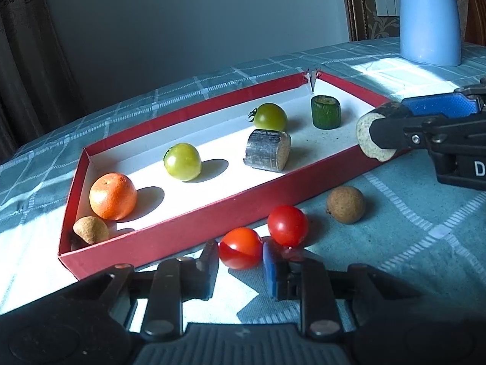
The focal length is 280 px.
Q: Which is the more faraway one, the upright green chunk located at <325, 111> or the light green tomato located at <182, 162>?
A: the upright green chunk
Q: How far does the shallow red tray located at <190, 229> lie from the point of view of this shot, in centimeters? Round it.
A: 18 centimeters
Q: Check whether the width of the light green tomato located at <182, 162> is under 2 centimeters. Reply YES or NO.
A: NO
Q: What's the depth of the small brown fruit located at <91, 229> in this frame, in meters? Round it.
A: 0.19 meters
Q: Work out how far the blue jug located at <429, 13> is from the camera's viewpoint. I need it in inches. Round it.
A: 16 inches
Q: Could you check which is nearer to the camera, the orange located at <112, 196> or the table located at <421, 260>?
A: the table
